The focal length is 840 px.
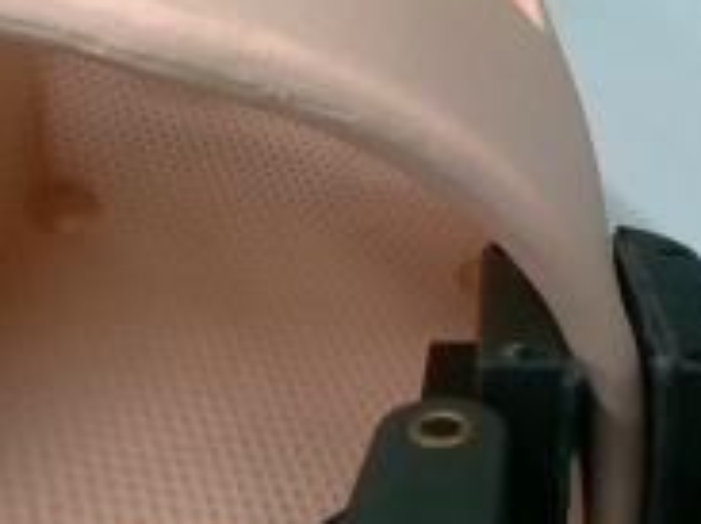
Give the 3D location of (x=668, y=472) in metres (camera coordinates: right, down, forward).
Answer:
(0.029, 0.019, 0.072)

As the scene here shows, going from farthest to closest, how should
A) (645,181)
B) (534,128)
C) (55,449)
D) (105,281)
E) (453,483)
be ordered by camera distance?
(645,181), (105,281), (55,449), (534,128), (453,483)

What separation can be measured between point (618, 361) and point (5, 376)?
0.360 ft

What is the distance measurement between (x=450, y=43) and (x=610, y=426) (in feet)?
0.13

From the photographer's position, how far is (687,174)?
0.703ft

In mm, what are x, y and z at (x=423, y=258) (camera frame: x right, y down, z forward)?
(15, -1, 165)

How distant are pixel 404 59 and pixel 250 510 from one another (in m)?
0.07

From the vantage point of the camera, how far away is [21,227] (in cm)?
16.8

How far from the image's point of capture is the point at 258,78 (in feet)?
0.23

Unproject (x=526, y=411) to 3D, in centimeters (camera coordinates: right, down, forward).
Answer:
(1.6, 1.3, 7.4)

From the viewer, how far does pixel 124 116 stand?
16.3 centimetres

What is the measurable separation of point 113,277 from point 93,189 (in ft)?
0.06

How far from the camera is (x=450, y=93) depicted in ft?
0.25

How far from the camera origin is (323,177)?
175 millimetres

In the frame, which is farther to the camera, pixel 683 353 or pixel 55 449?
pixel 55 449

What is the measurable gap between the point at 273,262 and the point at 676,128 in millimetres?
129

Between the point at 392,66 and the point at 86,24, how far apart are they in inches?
0.99

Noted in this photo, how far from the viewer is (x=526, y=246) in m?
0.08

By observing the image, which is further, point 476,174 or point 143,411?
point 143,411

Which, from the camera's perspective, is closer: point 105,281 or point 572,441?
point 572,441

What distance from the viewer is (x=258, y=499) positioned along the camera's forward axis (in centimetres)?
12.8

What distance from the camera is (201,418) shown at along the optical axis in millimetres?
141

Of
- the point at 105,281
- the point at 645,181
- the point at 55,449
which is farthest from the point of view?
the point at 645,181
